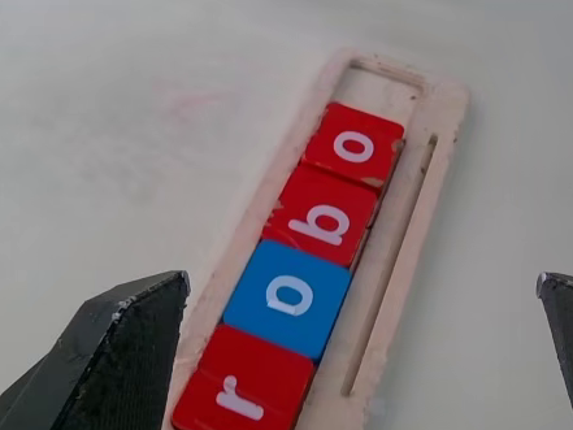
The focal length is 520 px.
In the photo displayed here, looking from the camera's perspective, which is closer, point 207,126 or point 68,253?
point 68,253

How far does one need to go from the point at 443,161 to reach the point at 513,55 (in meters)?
0.076

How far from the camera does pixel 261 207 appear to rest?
17.6 centimetres

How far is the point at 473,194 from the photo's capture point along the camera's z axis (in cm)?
18.7

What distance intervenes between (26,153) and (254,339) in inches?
4.15

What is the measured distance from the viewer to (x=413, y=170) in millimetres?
187

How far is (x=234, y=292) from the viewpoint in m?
0.152

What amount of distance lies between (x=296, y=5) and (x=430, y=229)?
120 millimetres

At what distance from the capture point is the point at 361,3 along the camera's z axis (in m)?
0.236

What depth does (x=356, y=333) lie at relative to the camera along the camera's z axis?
6.02 inches

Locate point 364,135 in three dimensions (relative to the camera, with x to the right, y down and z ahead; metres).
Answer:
(0.028, -0.028, 0.186)

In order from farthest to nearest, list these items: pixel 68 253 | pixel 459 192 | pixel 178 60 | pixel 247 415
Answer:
1. pixel 178 60
2. pixel 459 192
3. pixel 68 253
4. pixel 247 415

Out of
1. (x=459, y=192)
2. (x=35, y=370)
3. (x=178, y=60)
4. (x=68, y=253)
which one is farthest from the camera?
(x=178, y=60)

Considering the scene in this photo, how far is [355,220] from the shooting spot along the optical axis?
167 millimetres

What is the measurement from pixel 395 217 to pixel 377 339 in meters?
0.045

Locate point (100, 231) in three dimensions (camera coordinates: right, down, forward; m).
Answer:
(-0.060, 0.006, 0.170)

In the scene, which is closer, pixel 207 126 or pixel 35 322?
pixel 35 322

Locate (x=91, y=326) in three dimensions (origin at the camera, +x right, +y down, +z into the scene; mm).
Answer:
(-27, 16, 72)

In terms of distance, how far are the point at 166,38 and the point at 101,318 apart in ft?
0.552

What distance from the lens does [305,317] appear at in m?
0.148

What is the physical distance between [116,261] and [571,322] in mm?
130

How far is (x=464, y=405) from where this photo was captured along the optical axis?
14.6 cm

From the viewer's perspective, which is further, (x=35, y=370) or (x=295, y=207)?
(x=295, y=207)
